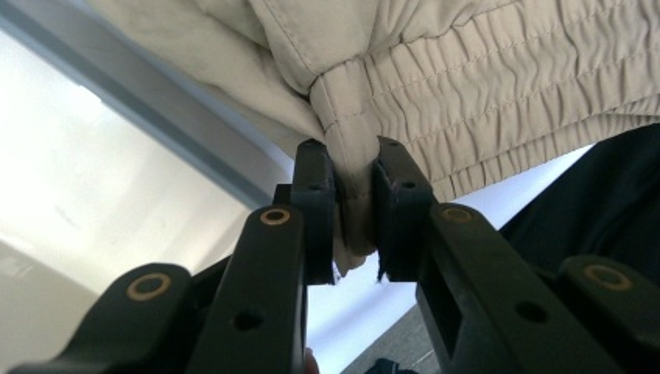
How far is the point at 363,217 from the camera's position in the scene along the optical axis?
101 millimetres

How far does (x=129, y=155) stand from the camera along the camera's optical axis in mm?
225

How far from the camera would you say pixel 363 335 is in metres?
0.283

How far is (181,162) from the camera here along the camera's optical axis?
0.229m

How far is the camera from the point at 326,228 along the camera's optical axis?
0.276 ft

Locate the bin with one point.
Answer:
(147, 117)

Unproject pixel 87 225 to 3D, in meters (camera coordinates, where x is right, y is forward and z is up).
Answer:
(-0.174, 0.242, -0.028)

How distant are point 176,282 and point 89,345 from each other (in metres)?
0.016

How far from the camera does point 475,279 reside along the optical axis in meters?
0.058

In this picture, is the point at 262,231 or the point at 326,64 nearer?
the point at 262,231

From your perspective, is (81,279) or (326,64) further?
(81,279)

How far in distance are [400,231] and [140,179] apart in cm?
20.8

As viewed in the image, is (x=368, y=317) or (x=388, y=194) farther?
(x=368, y=317)

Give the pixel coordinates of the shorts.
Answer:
(484, 70)

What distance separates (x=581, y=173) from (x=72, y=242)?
445mm

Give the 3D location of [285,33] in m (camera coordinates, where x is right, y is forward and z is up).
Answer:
(-0.012, 0.097, 0.044)

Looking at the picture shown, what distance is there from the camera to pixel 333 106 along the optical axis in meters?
0.100

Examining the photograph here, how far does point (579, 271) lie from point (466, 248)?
2.0 cm

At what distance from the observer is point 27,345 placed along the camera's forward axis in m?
0.253
